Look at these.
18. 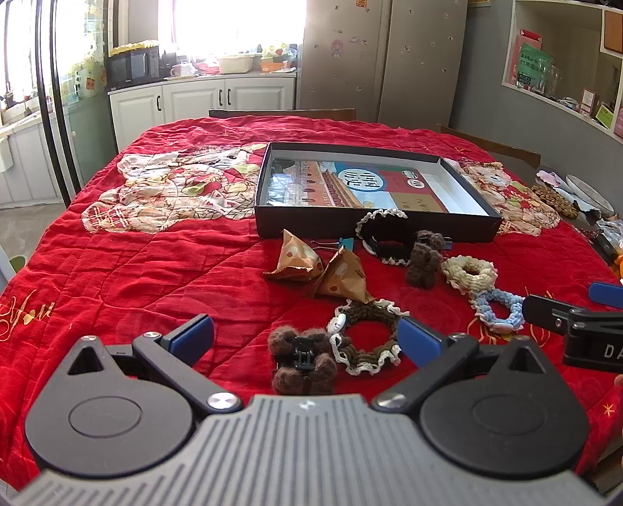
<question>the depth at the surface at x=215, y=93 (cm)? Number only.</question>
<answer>162</answer>
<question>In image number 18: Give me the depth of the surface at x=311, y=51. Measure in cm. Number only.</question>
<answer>123</answer>
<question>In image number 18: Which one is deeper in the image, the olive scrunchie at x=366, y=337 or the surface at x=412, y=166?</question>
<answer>surface at x=412, y=166</answer>
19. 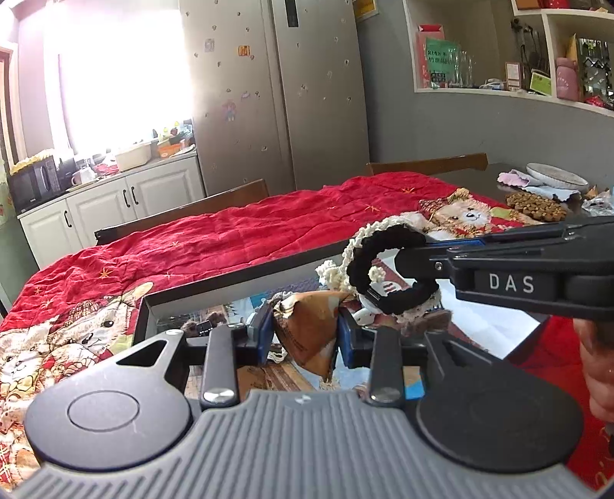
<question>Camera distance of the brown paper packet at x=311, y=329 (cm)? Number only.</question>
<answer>12</answer>
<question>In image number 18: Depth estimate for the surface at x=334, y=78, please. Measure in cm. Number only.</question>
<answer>133</answer>
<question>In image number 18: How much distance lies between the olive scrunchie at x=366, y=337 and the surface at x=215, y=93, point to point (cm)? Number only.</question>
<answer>188</answer>
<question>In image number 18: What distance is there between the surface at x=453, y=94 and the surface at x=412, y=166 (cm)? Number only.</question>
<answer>133</answer>
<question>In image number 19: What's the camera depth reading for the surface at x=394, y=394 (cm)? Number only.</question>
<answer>6</answer>
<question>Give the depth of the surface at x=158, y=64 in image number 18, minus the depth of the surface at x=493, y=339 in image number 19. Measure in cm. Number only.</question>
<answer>126</answer>
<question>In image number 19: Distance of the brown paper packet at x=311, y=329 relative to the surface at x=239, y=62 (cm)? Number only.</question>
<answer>134</answer>
